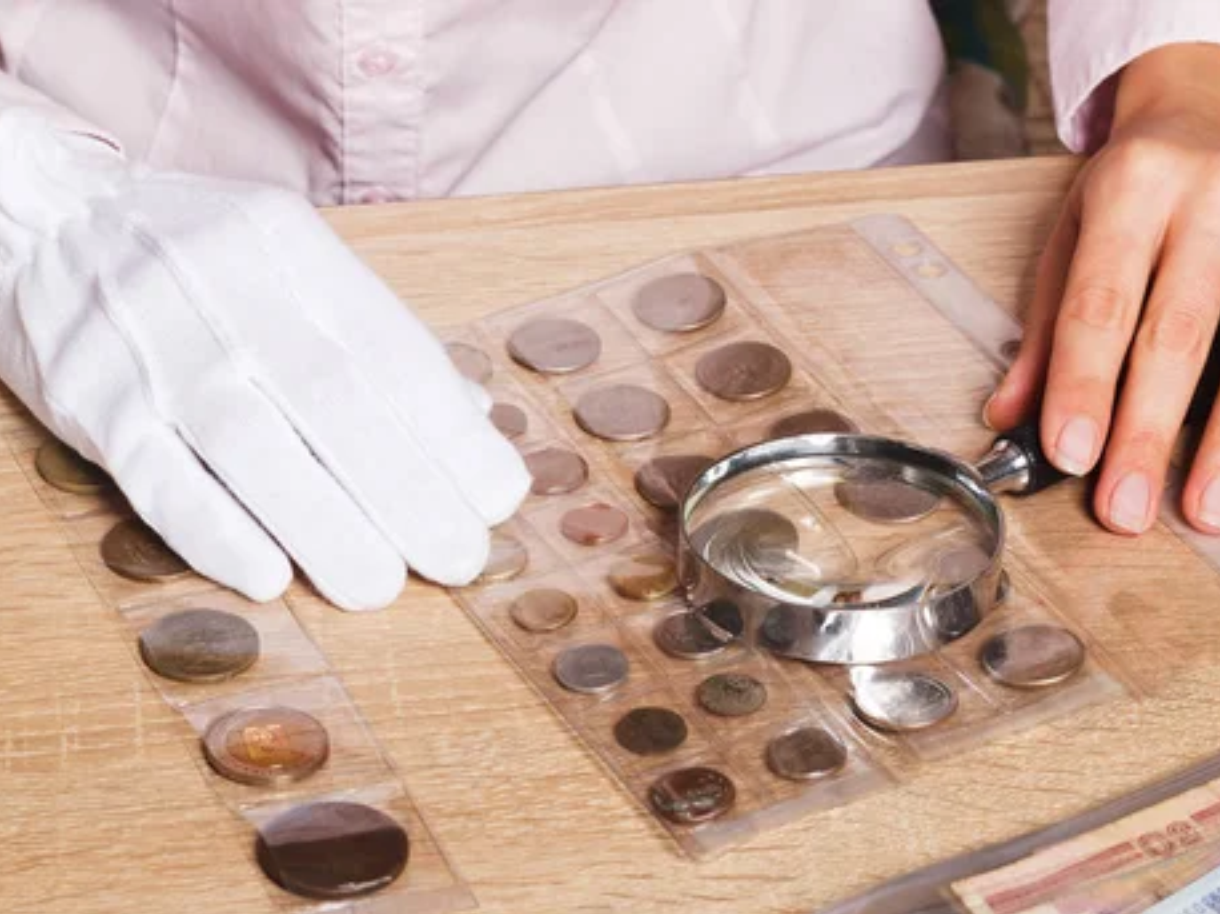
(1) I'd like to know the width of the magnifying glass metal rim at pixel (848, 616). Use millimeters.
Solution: Around 74 millimeters
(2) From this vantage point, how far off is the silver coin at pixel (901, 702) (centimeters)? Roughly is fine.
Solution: Around 83 centimeters
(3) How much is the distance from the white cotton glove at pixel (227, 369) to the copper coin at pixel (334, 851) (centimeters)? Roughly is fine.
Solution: Around 15 centimeters
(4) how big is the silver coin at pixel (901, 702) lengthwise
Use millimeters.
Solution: Around 24 millimeters
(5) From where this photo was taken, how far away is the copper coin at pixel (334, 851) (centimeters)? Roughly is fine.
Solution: Around 79 centimeters
